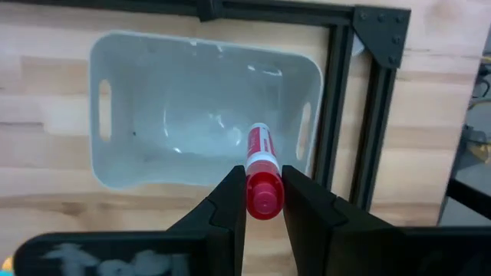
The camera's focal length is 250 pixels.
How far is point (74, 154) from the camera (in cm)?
30.1
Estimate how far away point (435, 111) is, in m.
0.308
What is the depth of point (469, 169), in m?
1.125
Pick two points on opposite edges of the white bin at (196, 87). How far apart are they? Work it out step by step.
Physical span ~ 19.9 cm
Edge pixels: (89, 110), (319, 106)
Apparent span = sqrt((319 - 89)**2 + (110 - 106)**2) = 230 px
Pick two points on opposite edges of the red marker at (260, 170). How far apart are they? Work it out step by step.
Physical span ~ 1.4 cm
Edge pixels: (246, 171), (279, 170)
Apparent span = sqrt((279 - 246)**2 + (171 - 170)**2) = 33 px
